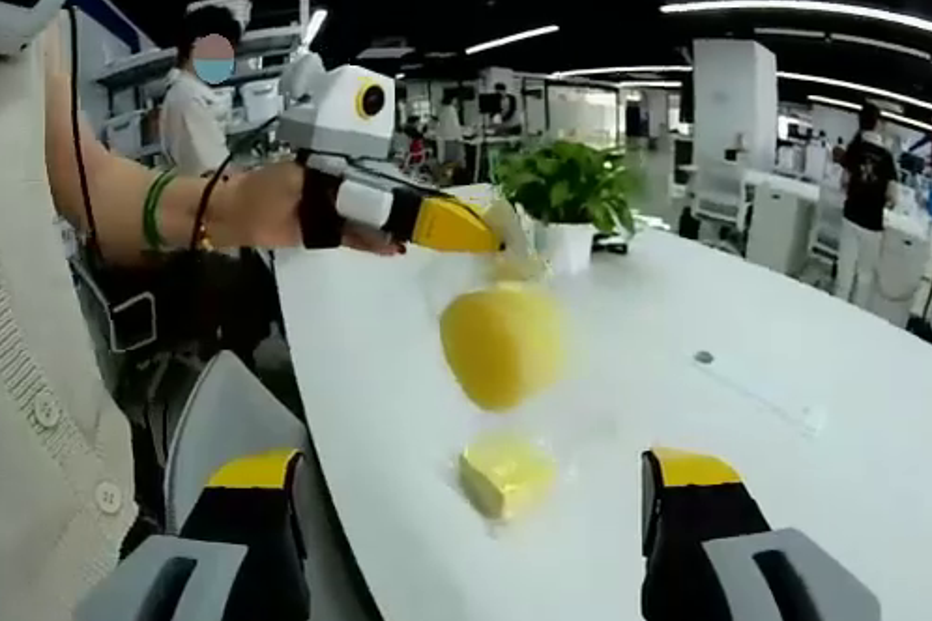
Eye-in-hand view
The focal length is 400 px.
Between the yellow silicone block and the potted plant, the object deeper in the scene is the potted plant.
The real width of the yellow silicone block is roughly three inches.
